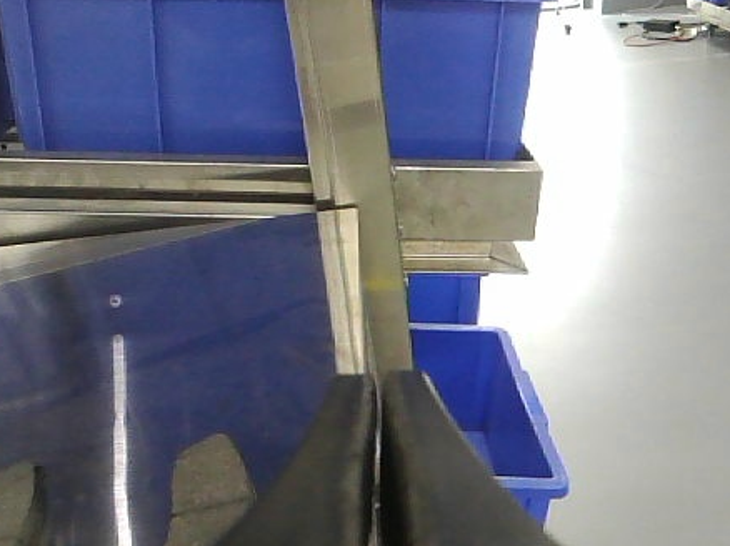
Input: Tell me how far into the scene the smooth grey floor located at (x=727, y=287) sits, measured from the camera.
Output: 254 centimeters
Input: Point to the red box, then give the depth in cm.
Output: not in view
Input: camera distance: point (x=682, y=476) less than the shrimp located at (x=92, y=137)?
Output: not in frame
